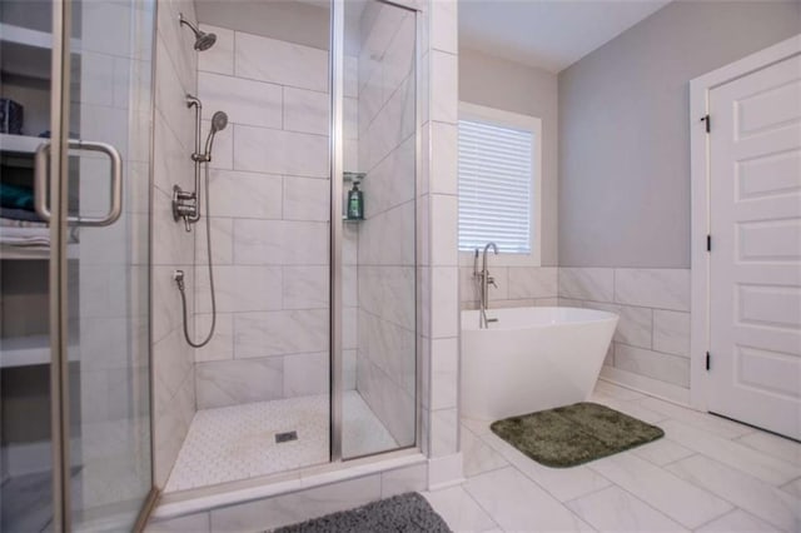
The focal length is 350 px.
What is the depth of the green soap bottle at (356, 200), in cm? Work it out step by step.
Edge pixels: (355, 180), (355, 220)
Actual size ≈ 22.3 cm
Size in the image = 220 - 180 = 40 px
Depth = focal length * actual size / size in the image = 350 * 22.3 / 40 = 195.1 cm
